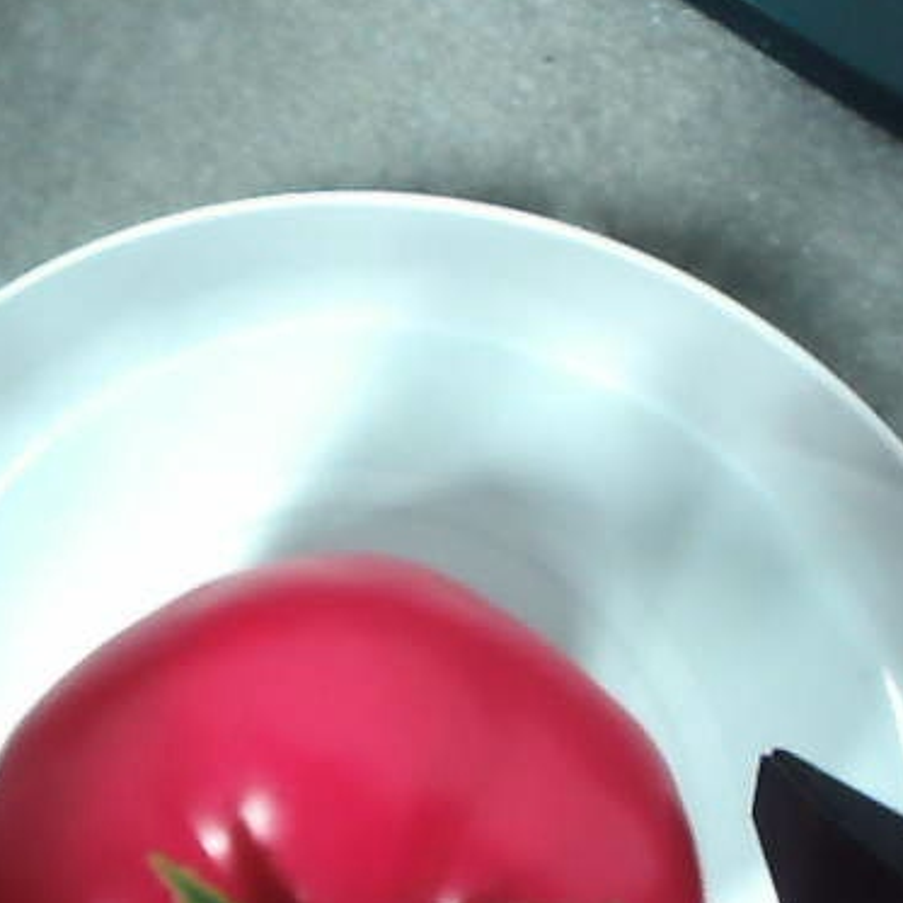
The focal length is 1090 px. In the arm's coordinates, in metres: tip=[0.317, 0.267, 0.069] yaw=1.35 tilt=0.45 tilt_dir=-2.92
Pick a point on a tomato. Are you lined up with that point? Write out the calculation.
Tomato: pixel (369, 761)
Going straight down, the gripper lands at: (362, 789)
Offset right in the image ≈ 0.007 m
Offset up in the image ≈ 0.010 m
Image right, in the arm's axes = (cos(yaw), sin(yaw)) = (cos(1.35), sin(1.35)) = (0.219, 0.976)
Image up, in the arm's axes = (-sin(yaw), cos(yaw)) = (-0.976, 0.219)
Move = offset right * image right + offset up * image up = 0.007 * (0.219, 0.976) + 0.010 * (-0.976, 0.219) = (-0.008, 0.009) m
New position = tip + move = (0.317, 0.267) + (-0.008, 0.009) = (0.309, 0.276) m
Length of the move = sqrt((-0.008)^2 + 0.009^2) = 0.012 m
Lined up (within 0.02 m)? 0.012 < 0.02, so yes
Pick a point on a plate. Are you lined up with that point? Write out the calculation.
Plate: pixel (475, 390)
Going straight down, the gripper lands at: (362, 789)
Offset right in the image ≈ 0.010 m
Offset up in the image ≈ 0.050 m
Image right, in the arm's axes = (cos(yaw), sin(yaw)) = (cos(1.35), sin(1.35)) = (0.219, 0.976)
Image up, in the arm's axes = (-sin(yaw), cos(yaw)) = (-0.976, 0.219)
Move = offset right * image right + offset up * image up = 0.010 * (0.219, 0.976) + 0.050 * (-0.976, 0.219) = (-0.047, 0.021) m
New position = tip + move = (0.317, 0.267) + (-0.047, 0.021) = (0.270, 0.288) m
Length of the move = sqrt((-0.047)^2 + 0.021^2) = 0.051 m
Lined up (within 0.02 m)? 0.051 >= 0.02, so no
